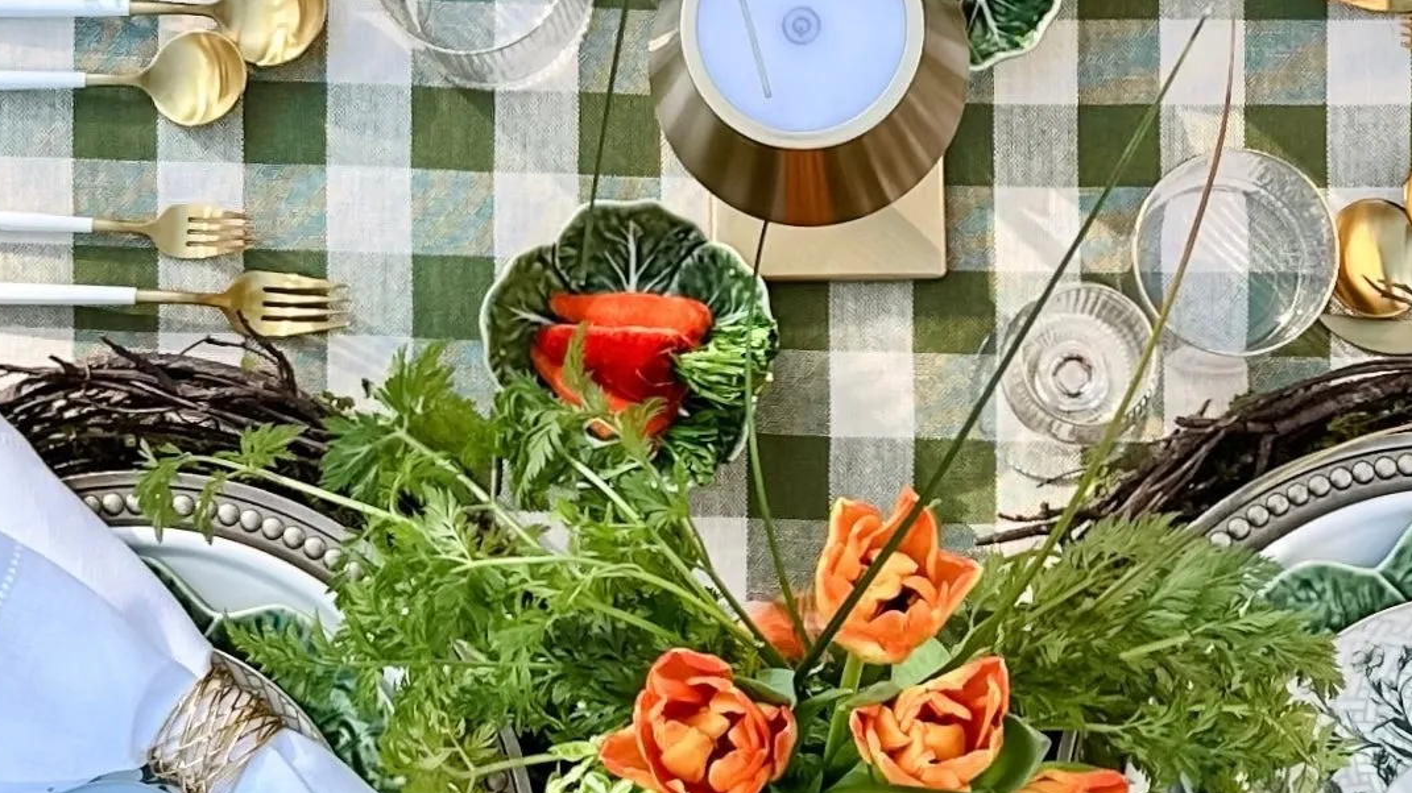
A straight line from the small green cabbage bowl located at (642, 273) to the gold spoon located at (239, 11) would be 20 centimetres long.
From the lens, the gold spoon located at (239, 11) is about 131 centimetres away.
The picture puts pixel (30, 373) at a depth of 127 centimetres.
As far as I can tell, the small green cabbage bowl located at (642, 273) is 126 centimetres from the camera.
Depth comparison of pixel (433, 585) and pixel (177, 78): the farther is pixel (177, 78).
Along the camera's viewing axis, the gold fork located at (231, 302) is 130 centimetres out.
